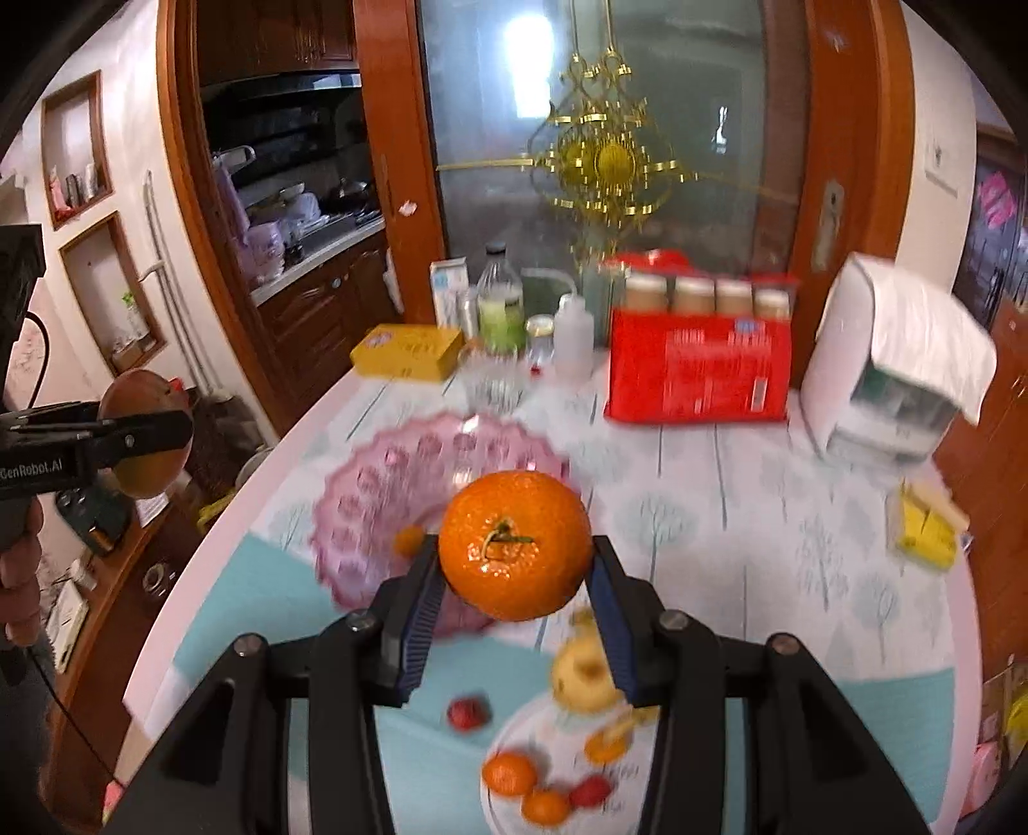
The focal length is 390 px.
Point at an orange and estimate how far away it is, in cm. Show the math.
Position in the image: (515, 537)
Opposite edges: (440, 556), (590, 535)
Size in pixels = sqrt((590 - 440)^2 + (556 - 535)^2) = 151 px
Actual size ≈ 4.1 cm
Distance = focal length * actual size / size in pixels = 390 * 4.1 / 151 = 10.6 cm
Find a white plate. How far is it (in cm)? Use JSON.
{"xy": [554, 735], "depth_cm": 27.1}
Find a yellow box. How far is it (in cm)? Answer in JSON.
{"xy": [412, 352], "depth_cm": 62.1}
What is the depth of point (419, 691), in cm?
30.4
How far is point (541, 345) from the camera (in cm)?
63.4
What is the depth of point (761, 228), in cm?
46.4
